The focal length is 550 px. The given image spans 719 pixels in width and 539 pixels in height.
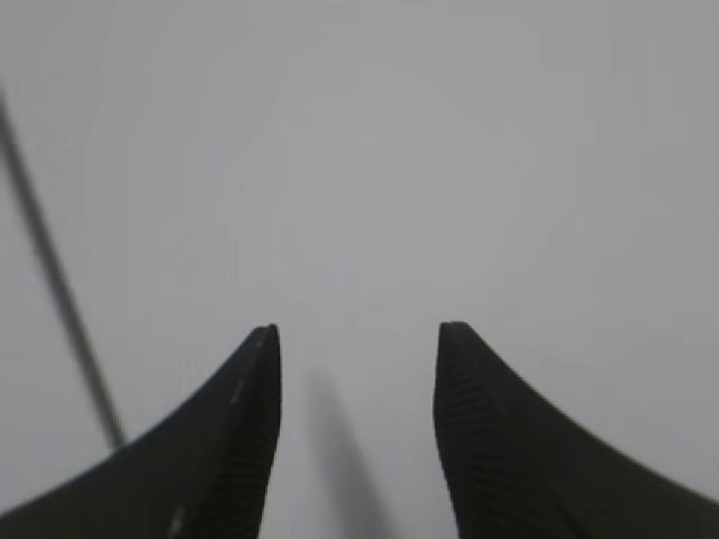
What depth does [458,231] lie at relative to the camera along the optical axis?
24.6cm

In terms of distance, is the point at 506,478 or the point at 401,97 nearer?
the point at 506,478

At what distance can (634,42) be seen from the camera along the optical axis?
0.249m

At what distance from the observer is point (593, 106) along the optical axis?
0.247 meters

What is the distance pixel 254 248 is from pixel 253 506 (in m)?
0.166

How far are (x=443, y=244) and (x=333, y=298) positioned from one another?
55 millimetres

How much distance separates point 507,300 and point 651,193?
0.077m

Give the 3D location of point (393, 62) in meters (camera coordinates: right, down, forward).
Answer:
(0.015, -0.087, 0.258)

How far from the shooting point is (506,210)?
245mm

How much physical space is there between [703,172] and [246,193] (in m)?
0.202

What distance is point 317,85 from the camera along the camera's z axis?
0.853 feet

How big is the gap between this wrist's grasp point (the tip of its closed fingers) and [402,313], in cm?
12.6

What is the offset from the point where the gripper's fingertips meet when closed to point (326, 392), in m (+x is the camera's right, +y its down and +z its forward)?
(-0.015, 0.038, 0.125)

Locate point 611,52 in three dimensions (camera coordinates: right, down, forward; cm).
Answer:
(11.2, -8.8, 24.9)

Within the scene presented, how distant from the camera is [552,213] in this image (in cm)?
24.3

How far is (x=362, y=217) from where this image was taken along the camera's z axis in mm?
250

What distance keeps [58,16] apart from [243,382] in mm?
269

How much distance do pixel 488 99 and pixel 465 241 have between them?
0.066 m

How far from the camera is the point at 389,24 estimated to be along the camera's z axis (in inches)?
10.27

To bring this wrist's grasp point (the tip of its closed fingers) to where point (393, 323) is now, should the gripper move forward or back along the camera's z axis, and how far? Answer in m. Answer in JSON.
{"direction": "forward", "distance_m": 0.124}

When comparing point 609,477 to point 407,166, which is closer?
point 609,477

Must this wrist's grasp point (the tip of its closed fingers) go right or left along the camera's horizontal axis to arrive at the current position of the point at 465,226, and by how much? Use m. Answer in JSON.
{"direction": "right", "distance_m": 0.047}

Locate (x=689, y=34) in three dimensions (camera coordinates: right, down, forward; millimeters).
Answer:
(146, -96, 248)

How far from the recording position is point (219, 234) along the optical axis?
0.841 ft
